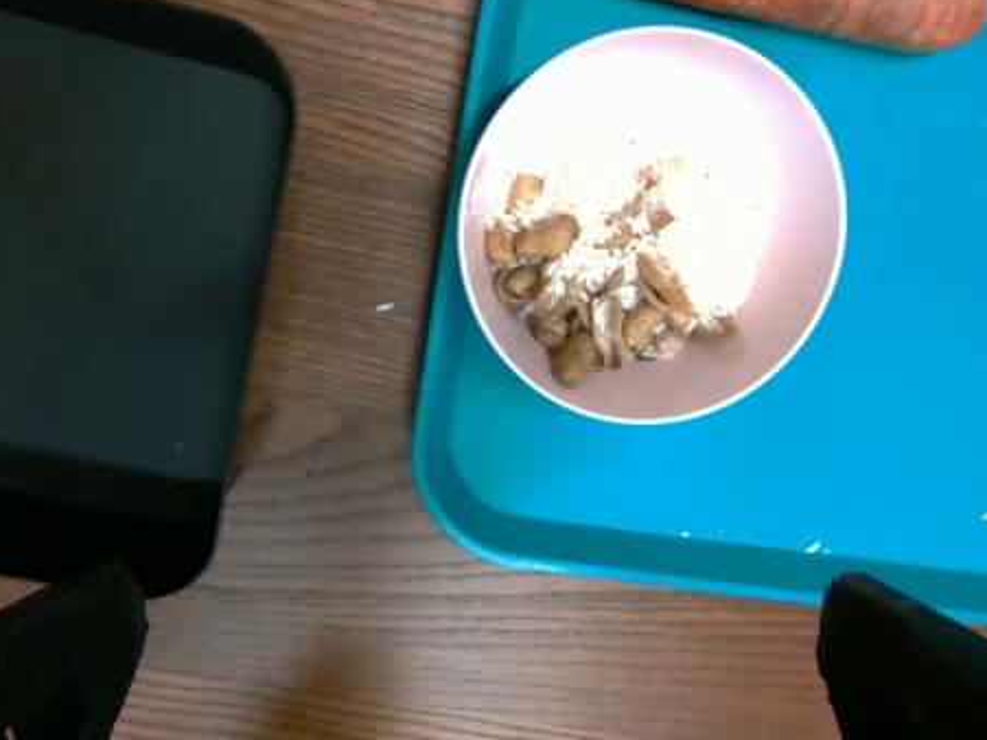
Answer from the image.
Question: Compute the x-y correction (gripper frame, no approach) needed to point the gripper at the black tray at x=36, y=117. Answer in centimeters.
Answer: left by 15.0 and up by 3.8

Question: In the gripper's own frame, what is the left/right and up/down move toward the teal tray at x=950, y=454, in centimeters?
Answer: right by 19.2 and down by 9.5

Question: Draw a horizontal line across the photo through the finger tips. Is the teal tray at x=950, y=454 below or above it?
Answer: above

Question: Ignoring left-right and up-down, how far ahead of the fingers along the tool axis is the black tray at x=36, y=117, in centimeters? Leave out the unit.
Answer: 17.6

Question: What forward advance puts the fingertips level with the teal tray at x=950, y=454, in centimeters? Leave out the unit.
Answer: 17.1

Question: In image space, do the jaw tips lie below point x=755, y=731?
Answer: no

